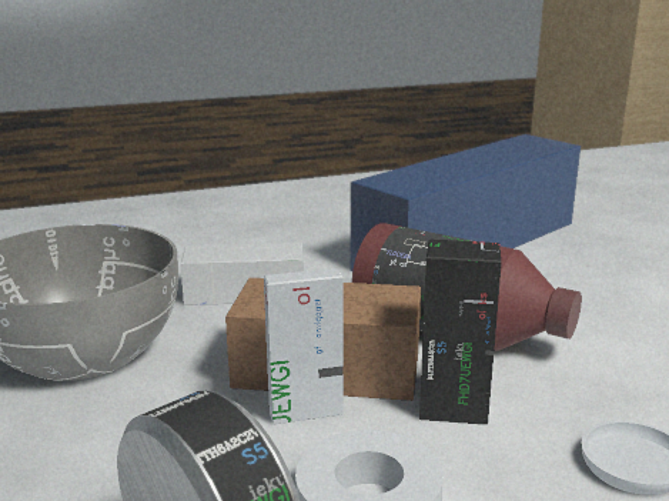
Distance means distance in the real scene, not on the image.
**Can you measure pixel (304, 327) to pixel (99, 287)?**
20.1 cm.

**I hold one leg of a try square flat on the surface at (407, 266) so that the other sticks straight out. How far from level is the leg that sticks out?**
38°.

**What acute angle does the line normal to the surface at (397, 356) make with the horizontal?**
0°.

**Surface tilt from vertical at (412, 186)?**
90°.

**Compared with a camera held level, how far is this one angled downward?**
22°.

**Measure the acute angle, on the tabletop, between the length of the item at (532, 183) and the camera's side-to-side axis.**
42°.

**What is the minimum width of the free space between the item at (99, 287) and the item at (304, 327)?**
8.0 cm.

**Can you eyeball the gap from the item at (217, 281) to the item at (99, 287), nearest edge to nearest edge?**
2.3 cm.

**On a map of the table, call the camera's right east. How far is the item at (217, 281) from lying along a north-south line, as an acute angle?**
86°.

